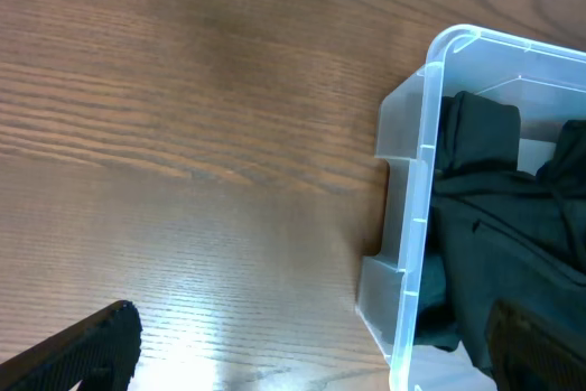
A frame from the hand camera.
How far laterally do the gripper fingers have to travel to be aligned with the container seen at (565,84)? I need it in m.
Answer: For the fingers to line up with the container seen at (565,84), the hand should shift 0.219m right.
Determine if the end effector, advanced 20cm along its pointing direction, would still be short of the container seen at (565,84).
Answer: yes
